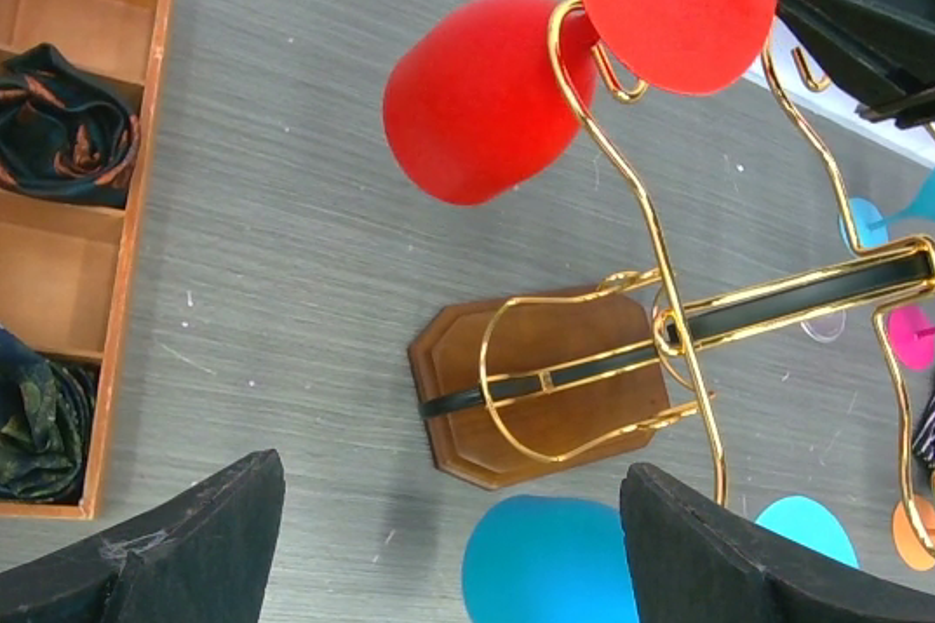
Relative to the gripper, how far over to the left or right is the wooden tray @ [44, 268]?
9.7 inches to the left
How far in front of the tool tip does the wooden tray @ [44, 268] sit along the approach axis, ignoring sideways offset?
about 9.1 inches
